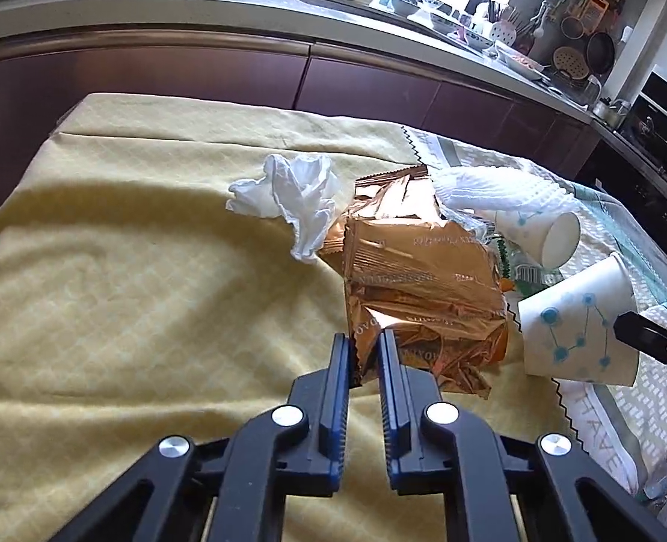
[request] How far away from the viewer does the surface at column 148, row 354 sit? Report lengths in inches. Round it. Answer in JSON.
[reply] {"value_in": 6}
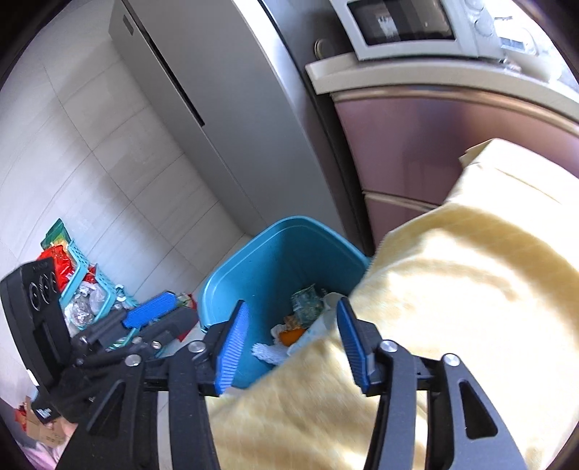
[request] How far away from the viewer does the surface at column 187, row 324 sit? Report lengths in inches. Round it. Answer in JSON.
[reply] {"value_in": 5}
